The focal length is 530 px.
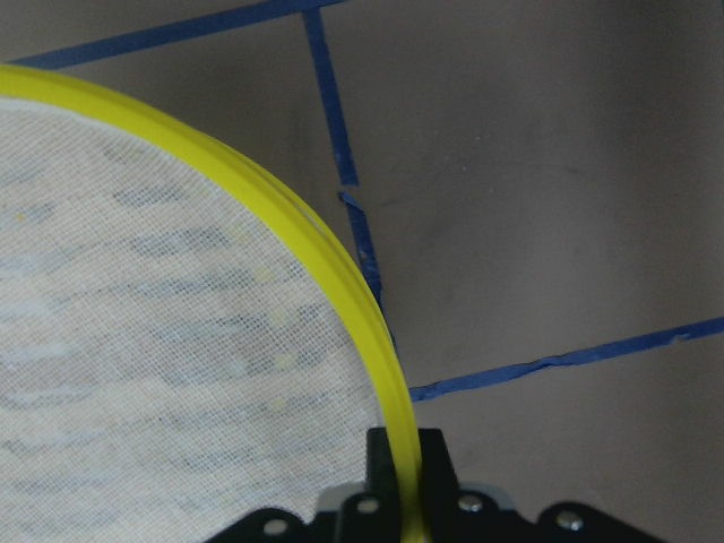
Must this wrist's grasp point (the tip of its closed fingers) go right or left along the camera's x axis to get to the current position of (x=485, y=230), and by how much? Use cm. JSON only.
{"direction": "right", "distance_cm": 6.0}

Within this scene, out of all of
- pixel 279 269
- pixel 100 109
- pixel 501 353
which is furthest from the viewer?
pixel 501 353

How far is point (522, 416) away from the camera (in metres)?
0.332

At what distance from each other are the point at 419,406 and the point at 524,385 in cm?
6.7

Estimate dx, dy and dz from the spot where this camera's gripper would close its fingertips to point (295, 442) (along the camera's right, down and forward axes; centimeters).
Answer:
(-3.3, -0.5, 0.1)

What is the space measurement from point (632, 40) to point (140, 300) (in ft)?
0.972

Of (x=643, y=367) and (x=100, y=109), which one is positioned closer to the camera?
(x=100, y=109)

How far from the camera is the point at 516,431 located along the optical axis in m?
0.334

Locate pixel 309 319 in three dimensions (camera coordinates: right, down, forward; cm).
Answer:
(-1.6, 1.4, 14.9)

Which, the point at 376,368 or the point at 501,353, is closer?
the point at 376,368

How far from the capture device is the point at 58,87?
116 mm

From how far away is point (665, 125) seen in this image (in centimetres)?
30.6

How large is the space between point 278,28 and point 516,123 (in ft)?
0.472

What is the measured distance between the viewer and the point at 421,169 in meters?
0.305

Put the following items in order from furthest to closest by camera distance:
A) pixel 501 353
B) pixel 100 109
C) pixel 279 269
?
pixel 501 353
pixel 279 269
pixel 100 109

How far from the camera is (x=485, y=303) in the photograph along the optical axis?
12.58 inches

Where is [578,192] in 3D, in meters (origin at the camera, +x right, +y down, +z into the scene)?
(0.126, -0.046, 0.311)

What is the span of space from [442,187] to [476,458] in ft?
0.568

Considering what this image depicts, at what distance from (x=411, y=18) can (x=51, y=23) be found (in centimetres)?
19.7

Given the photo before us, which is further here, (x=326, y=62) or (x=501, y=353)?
(x=501, y=353)

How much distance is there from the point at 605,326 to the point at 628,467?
98 mm

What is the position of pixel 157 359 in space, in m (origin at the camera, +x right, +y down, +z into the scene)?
(-0.062, 0.026, 0.157)

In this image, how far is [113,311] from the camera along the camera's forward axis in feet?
0.501

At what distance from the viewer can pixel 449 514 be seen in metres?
0.111

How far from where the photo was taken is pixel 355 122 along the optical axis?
30.0 cm

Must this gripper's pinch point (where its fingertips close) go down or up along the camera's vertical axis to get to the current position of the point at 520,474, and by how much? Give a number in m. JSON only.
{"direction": "down", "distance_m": 0.073}

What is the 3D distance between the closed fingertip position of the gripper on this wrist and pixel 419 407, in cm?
17.2
